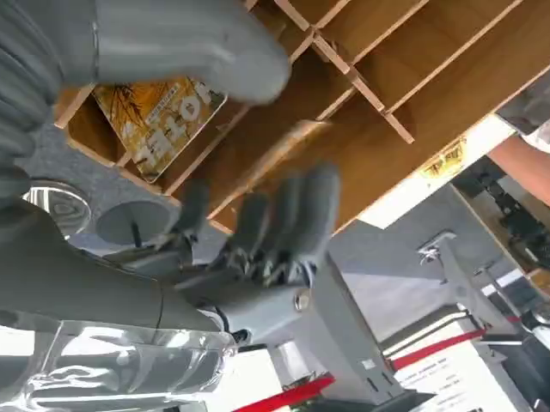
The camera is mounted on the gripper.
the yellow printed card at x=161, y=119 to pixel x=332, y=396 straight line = 127.7 cm.
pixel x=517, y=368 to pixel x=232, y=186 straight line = 622.8 cm.
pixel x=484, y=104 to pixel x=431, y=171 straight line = 32.8 cm.
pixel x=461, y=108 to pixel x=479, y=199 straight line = 270.8 cm.
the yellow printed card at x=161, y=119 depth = 15.8 cm.
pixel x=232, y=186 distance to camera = 18.6 cm.
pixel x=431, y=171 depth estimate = 48.4 cm.
